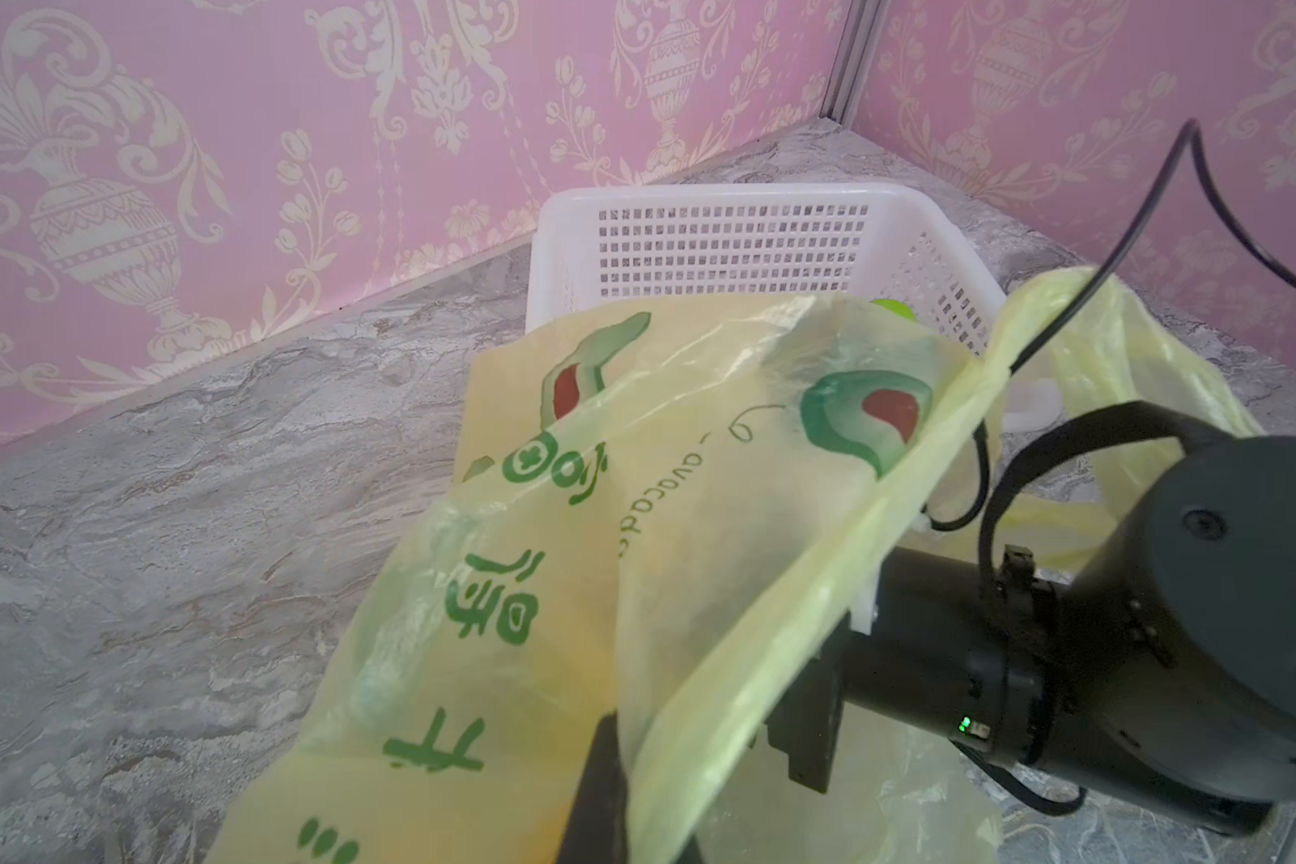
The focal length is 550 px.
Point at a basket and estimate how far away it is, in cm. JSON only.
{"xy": [860, 238], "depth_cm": 52.0}
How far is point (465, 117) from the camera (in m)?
0.523
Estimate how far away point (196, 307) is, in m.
0.484
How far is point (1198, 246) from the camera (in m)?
0.591
